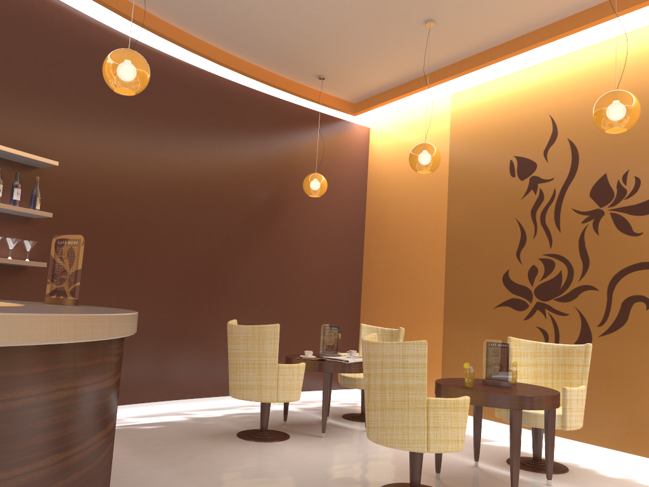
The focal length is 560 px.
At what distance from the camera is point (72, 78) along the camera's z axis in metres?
5.20

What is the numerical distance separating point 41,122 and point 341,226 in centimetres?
397

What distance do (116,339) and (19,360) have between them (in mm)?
652

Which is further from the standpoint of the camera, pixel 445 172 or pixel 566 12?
pixel 445 172

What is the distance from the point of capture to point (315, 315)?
736 centimetres

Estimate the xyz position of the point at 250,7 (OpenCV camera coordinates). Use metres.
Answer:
(-0.72, -2.27, 5.41)

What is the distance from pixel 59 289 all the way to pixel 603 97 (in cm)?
373

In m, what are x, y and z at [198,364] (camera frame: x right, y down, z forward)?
(-1.40, 1.34, 6.23)

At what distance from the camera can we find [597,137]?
5.33 m

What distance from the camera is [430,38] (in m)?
5.81

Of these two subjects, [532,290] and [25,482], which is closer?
[25,482]

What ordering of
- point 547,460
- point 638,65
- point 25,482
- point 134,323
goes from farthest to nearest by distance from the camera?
1. point 638,65
2. point 547,460
3. point 134,323
4. point 25,482

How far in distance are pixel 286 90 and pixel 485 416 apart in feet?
14.7

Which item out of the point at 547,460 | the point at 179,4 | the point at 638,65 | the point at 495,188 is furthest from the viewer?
the point at 495,188

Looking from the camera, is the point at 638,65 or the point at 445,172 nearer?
the point at 638,65

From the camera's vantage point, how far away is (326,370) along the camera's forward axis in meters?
5.18

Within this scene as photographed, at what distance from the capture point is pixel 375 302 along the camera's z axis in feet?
25.0

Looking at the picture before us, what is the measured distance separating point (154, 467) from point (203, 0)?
412cm

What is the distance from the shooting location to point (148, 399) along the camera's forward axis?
5787mm

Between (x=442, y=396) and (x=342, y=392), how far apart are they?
384 cm

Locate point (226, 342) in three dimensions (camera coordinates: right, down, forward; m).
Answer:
(-1.13, 1.14, 6.50)

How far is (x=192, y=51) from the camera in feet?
20.1

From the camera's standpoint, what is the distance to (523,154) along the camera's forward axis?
5.98 meters
